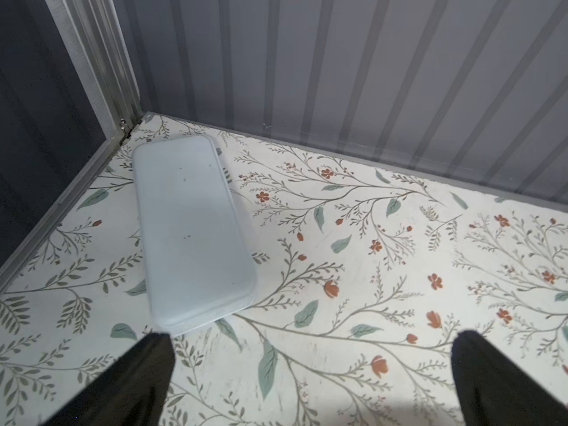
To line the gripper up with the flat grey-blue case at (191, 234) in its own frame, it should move 10.6 cm to the left and 8.0 cm down.
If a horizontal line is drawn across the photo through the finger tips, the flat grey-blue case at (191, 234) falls above it.
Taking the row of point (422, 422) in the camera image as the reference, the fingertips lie above it.
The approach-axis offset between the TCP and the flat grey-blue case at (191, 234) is 16.1 cm.
